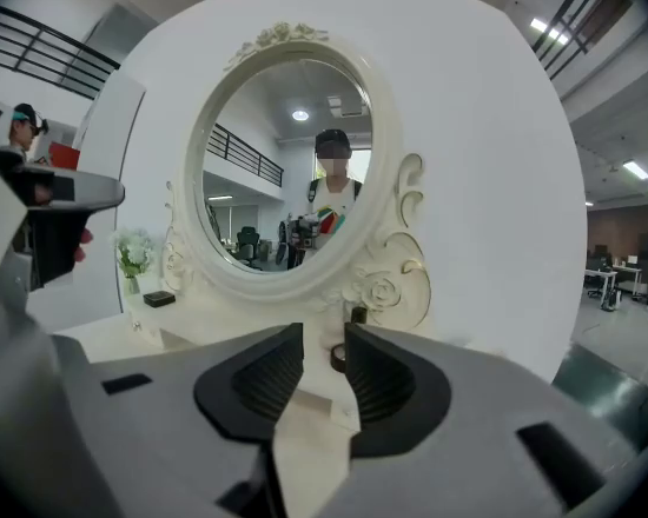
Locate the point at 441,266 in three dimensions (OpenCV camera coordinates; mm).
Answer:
(202, 17, 277)

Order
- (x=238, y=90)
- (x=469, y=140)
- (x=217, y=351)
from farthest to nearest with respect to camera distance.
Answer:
(x=238, y=90)
(x=469, y=140)
(x=217, y=351)

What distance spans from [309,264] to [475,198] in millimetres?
326

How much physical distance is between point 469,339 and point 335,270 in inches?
11.73

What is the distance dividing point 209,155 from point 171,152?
0.154m

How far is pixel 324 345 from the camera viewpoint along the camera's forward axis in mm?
276

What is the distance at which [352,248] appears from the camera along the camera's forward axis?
0.954 ft

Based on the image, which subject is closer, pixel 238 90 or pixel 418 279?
pixel 418 279

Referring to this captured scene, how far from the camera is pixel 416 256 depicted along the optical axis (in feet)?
0.910

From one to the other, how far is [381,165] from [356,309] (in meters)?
0.237

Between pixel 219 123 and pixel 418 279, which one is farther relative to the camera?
pixel 219 123

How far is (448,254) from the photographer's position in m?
0.273

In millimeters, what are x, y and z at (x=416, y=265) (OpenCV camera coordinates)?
(154, 13, 278)

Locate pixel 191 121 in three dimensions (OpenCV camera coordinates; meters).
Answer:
(-0.379, -0.381, 0.339)

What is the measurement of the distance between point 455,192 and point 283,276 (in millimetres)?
346

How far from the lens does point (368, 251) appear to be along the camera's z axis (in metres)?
0.293

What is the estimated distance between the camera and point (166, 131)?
376 mm

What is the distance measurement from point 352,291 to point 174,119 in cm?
73.9

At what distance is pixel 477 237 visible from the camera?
10.28 inches

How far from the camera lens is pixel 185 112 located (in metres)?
0.347

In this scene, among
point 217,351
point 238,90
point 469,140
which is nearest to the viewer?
point 217,351

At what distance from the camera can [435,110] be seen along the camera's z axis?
23.7 cm

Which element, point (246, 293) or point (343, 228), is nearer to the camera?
point (343, 228)
